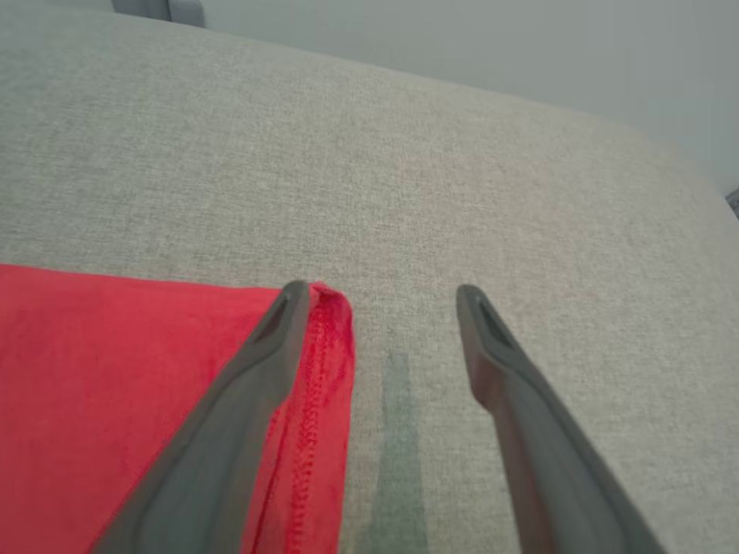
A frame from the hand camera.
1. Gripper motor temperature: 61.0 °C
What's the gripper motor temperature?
It's 61.0 °C.
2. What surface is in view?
It's a plain greyish surface with a fine, fabric-like texture.
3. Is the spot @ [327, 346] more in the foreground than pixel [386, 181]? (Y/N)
Y
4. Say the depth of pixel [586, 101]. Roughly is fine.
54 cm
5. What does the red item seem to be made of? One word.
Fabric
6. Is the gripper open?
Yes, it's open.
